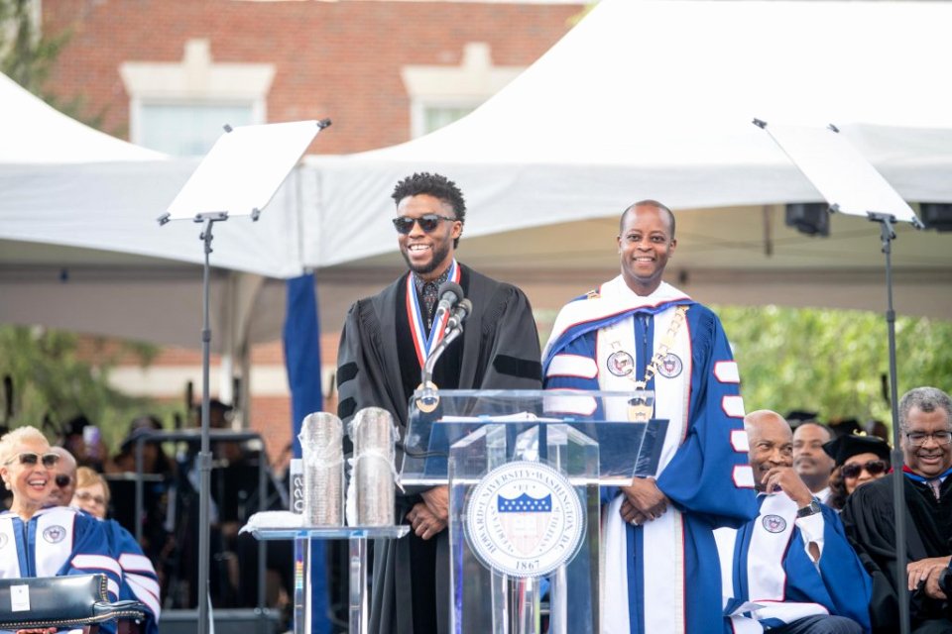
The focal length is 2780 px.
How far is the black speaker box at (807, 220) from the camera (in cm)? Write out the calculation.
Edges: (784, 220), (830, 220)
Real size across the line of sight ≈ 25.0 cm
Size in pixels = 830 − 784 = 46 px
Distance from the camera = focal length × real size / size in pixels = 2780 × 25.0 / 46 = 1510.9 cm
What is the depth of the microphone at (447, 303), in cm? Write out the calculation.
Edges: (452, 281), (437, 316)
Real size across the line of sight ≈ 11.4 cm
Size in pixels = √((452 − 437)² + (316 − 281)²) = 38 px
Distance from the camera = focal length × real size / size in pixels = 2780 × 11.4 / 38 = 834.0 cm
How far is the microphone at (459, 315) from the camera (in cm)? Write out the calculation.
Edges: (468, 299), (450, 329)
Real size across the line of sight ≈ 10.0 cm
Size in pixels = √((468 − 450)² + (329 − 299)²) = 35 px
Distance from the camera = focal length × real size / size in pixels = 2780 × 10.0 / 35 = 794.3 cm
